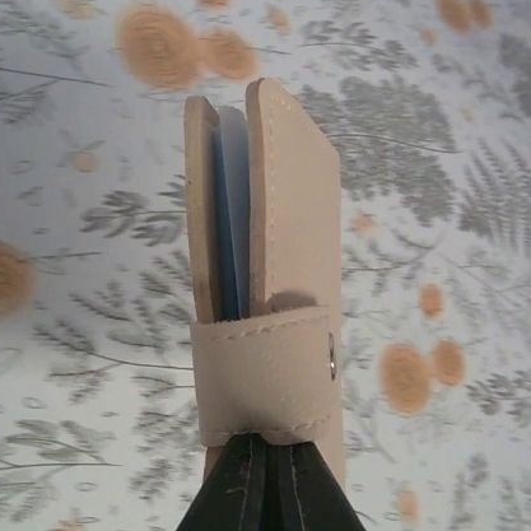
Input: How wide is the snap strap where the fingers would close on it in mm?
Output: 23
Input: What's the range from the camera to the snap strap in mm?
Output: 87
